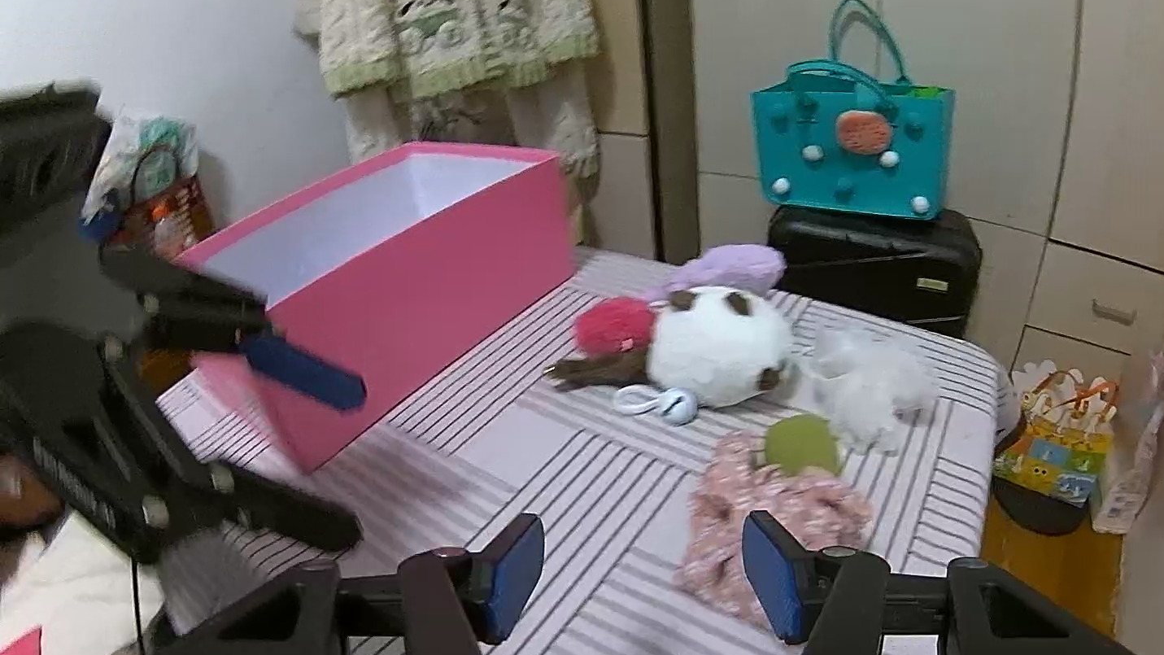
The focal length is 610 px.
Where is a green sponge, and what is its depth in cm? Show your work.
Pixel: (802, 442)
Edge pixels: (764, 445), (836, 444)
Size in the image = sqrt((836 - 764)^2 + (445 - 444)^2) = 72 px
Real size ≈ 3.6 cm
Distance = focal length * real size / size in the image = 610 * 3.6 / 72 = 30.5 cm
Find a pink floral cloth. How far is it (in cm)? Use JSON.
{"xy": [815, 508], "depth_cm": 22.5}
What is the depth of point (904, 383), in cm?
31.7
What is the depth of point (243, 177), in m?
1.241
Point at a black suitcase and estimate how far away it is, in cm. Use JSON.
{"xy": [915, 272], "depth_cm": 85.1}
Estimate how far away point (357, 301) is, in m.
0.330
